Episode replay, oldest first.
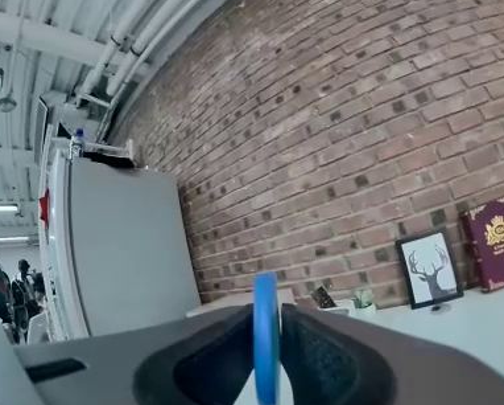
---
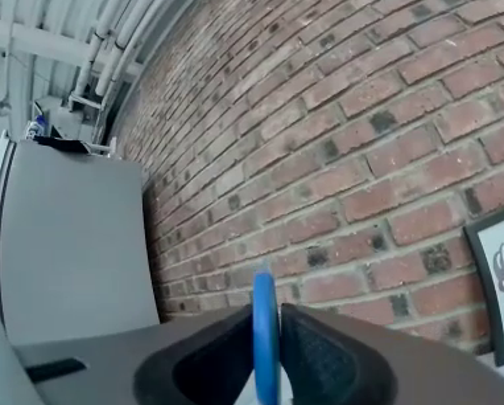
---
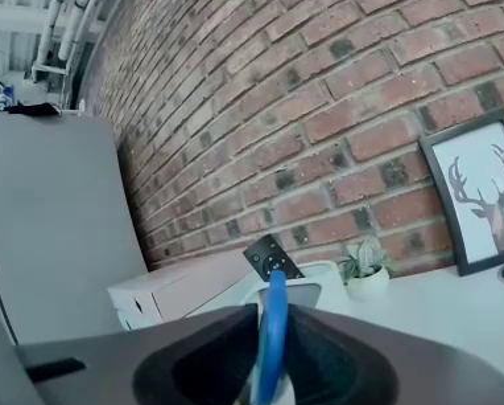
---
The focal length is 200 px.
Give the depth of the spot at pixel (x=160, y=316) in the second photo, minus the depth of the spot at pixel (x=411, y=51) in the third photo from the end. 0.320 meters
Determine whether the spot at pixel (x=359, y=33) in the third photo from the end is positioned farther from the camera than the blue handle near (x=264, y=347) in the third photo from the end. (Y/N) Y
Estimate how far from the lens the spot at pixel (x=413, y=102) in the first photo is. 0.468 meters
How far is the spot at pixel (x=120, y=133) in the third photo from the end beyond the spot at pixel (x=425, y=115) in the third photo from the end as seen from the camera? 1.398 meters
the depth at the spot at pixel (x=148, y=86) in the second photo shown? 1.159 meters
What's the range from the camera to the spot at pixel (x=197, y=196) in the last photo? 0.553 meters
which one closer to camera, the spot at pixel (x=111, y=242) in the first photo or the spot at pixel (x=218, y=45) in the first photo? The spot at pixel (x=111, y=242) in the first photo
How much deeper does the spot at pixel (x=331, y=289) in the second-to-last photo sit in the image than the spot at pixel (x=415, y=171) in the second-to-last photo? 0.074 meters
